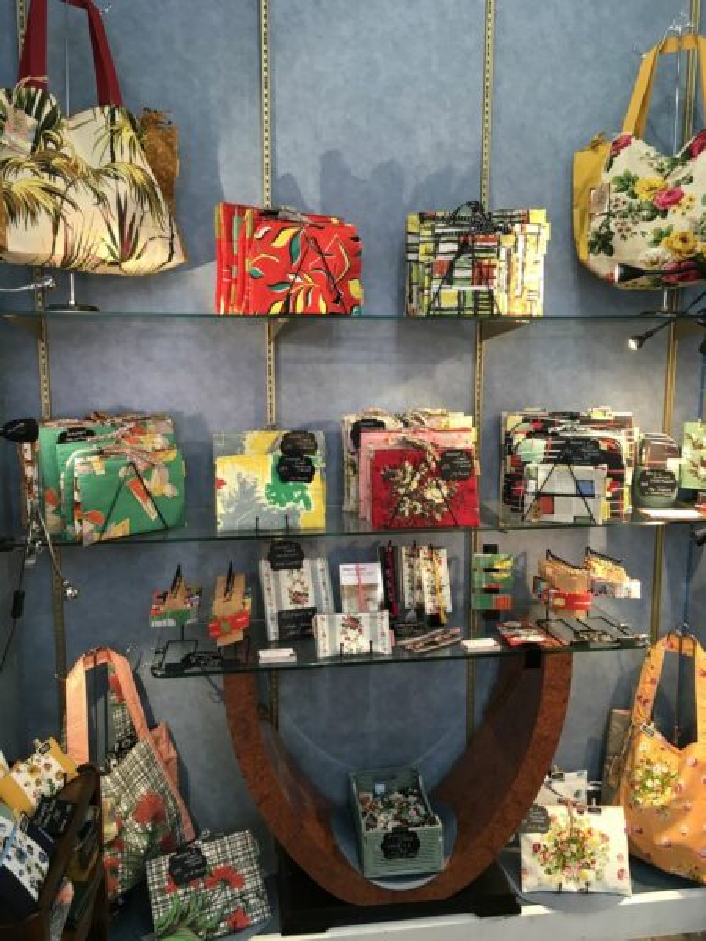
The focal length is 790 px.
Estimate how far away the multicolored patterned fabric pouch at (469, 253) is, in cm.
185.7
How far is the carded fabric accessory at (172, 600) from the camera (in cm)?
206.6
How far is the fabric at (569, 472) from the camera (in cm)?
200.9
